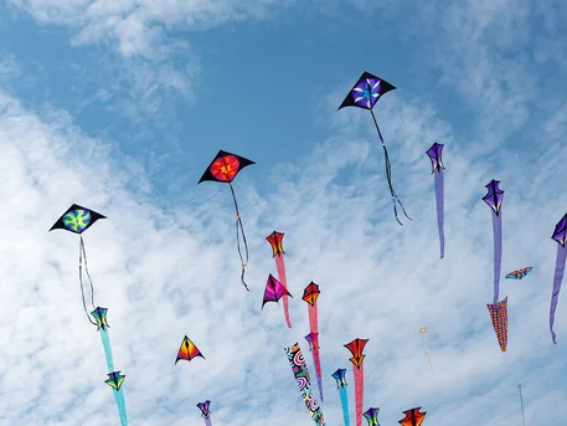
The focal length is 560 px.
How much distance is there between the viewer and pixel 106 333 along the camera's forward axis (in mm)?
20244

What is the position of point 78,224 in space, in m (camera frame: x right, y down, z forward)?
(-6.83, 0.37, 18.66)

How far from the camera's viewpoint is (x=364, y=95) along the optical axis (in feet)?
57.0

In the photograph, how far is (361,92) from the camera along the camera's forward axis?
683 inches

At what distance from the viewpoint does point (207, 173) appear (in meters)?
18.3

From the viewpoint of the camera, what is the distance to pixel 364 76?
17.0m

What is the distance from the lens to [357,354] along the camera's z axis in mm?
23145

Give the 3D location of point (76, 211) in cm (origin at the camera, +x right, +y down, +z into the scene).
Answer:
(-683, -4, 1845)

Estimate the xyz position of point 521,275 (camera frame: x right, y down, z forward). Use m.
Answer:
(10.43, 2.72, 24.59)

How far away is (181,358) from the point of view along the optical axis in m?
24.4

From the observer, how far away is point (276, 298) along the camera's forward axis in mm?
22629

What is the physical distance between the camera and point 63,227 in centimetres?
1864
